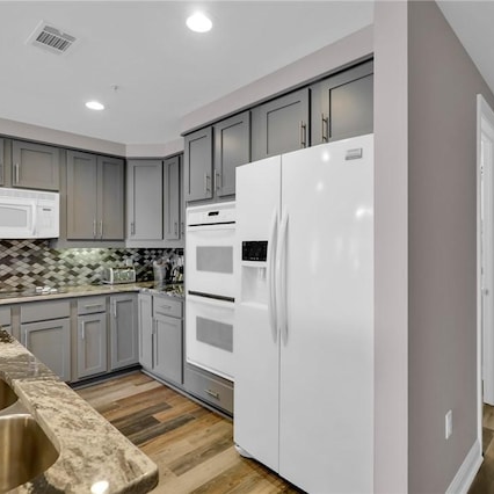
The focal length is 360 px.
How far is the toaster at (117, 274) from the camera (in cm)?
404.7
